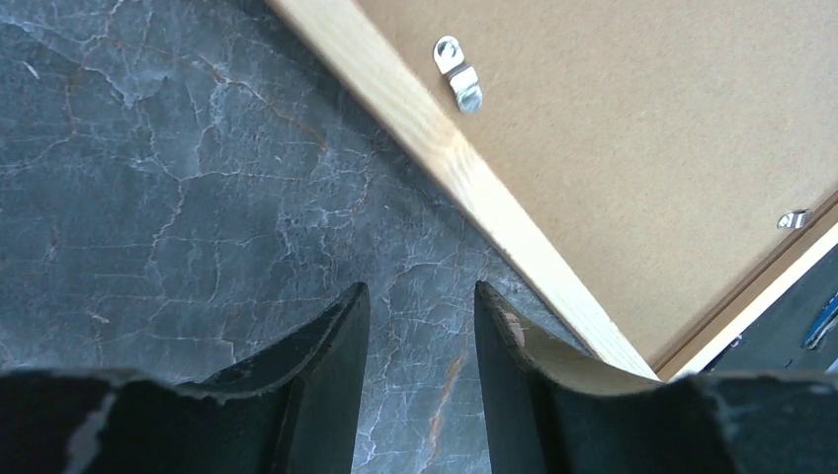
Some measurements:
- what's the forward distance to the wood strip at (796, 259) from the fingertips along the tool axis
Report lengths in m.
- 0.047 m.
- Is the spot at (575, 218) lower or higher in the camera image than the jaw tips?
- Higher.
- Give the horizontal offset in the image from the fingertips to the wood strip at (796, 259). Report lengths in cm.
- Right by 19.1 cm.
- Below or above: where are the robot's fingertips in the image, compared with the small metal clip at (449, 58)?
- Below.
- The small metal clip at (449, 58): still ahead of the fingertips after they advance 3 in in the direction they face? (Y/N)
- N.
